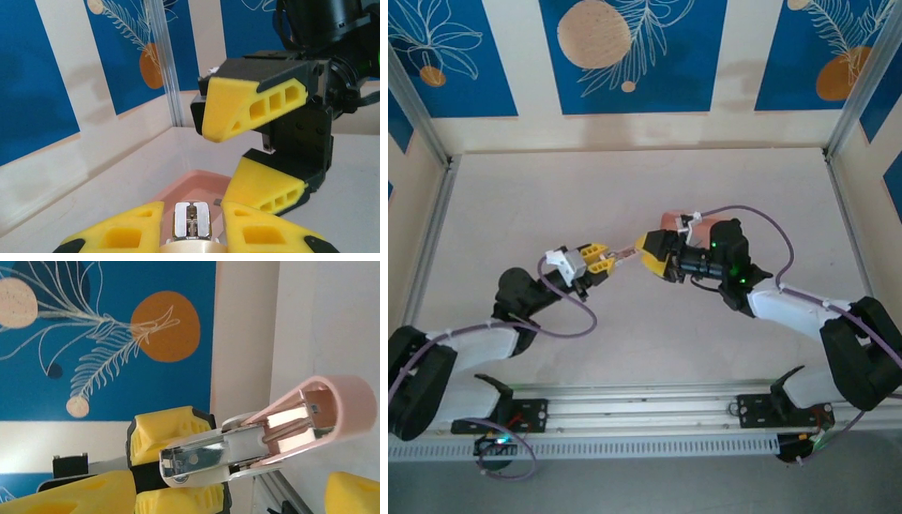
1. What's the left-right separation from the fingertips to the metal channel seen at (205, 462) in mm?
Left: 11 millimetres
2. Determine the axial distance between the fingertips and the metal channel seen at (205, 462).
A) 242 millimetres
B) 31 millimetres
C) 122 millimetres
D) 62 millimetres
B
